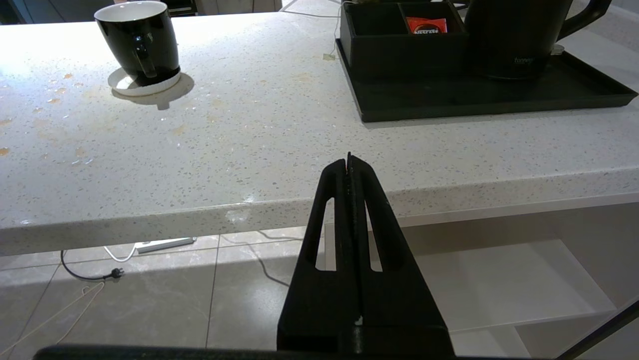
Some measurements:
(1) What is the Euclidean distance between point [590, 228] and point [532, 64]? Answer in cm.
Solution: 40.5
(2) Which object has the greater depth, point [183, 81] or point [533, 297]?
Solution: point [533, 297]
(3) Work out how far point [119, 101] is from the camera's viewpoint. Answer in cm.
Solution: 38.1
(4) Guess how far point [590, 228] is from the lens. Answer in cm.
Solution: 64.2
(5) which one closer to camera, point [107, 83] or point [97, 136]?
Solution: point [97, 136]
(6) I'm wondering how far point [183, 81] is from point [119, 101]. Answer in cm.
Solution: 7.9
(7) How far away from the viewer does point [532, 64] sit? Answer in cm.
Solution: 44.5
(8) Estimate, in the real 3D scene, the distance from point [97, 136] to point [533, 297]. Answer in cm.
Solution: 75.8
